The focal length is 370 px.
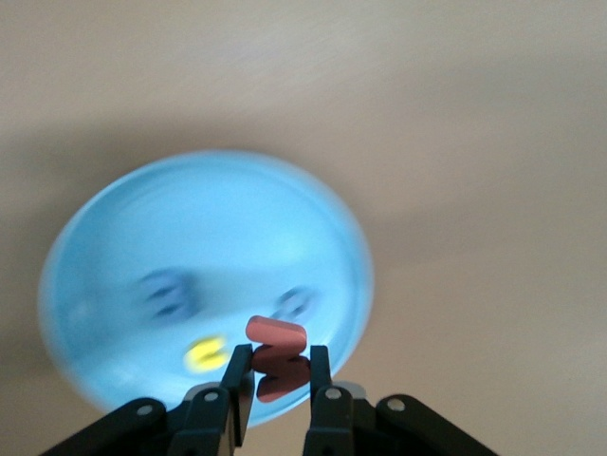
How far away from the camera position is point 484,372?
0.329m

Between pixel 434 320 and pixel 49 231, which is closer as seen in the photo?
pixel 49 231

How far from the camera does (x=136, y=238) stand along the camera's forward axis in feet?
0.739

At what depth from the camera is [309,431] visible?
9.2cm

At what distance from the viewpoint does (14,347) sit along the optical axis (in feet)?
0.777

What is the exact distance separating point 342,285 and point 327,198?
0.064m

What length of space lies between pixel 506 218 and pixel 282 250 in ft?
0.571

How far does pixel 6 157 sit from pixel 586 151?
1.258 feet

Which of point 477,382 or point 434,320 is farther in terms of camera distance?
point 477,382

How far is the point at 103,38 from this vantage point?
19.2 centimetres

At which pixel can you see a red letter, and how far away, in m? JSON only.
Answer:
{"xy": [276, 356], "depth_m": 0.150}

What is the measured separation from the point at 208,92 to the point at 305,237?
0.107 m

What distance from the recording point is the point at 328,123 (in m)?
0.229

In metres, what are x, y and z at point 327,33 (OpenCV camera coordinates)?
(0.013, -0.114, 0.212)

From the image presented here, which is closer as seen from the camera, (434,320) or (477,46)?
(477,46)

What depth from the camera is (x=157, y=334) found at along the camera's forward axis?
24.9 cm

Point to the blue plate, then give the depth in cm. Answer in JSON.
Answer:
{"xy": [209, 238], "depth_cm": 23.6}

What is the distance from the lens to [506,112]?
0.251 metres

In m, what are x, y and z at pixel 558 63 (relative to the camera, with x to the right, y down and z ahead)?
(0.171, -0.112, 0.246)
